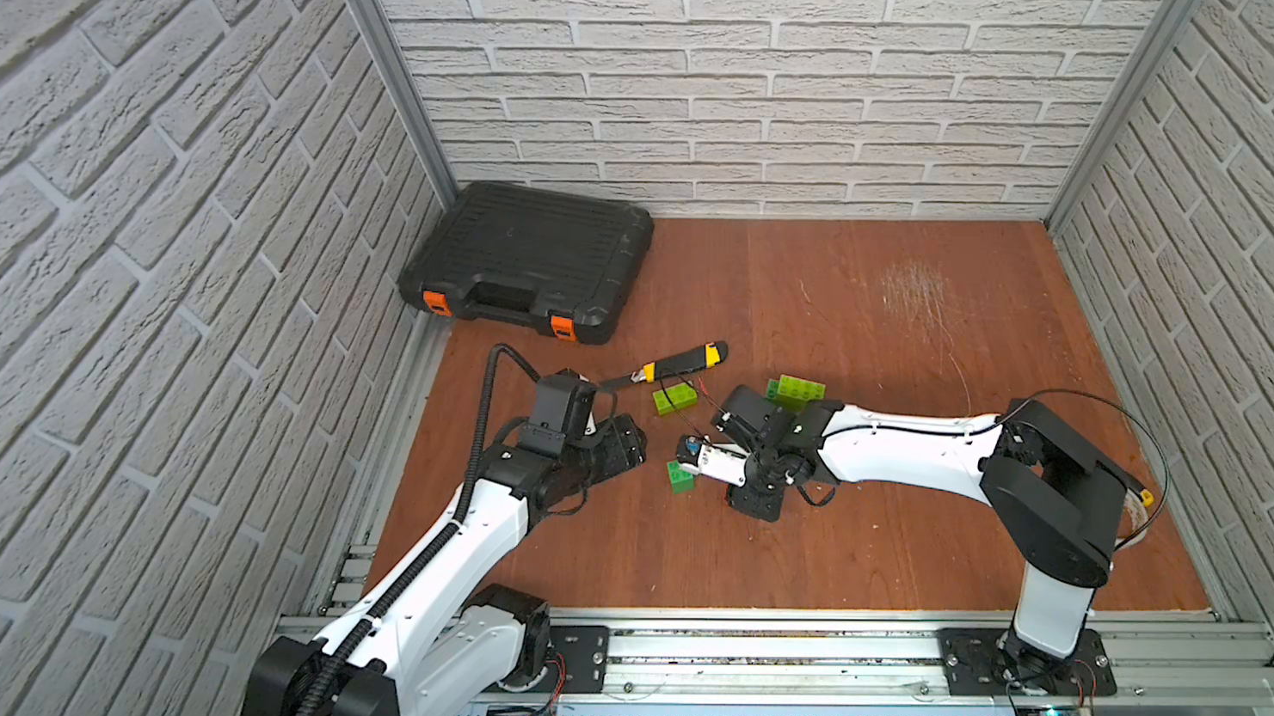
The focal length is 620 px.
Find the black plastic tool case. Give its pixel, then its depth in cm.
(509, 253), 107.9 cm
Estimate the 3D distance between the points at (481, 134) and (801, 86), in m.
0.576
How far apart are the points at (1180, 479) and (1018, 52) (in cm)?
70.3
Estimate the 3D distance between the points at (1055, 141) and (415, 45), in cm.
110.5
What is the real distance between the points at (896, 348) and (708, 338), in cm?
32.0
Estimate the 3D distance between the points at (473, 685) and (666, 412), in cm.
44.7
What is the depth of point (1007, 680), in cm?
74.0
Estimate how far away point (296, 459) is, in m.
0.801
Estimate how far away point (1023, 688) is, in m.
0.731
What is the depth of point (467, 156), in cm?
116.5
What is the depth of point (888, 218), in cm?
124.9
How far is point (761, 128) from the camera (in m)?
1.124
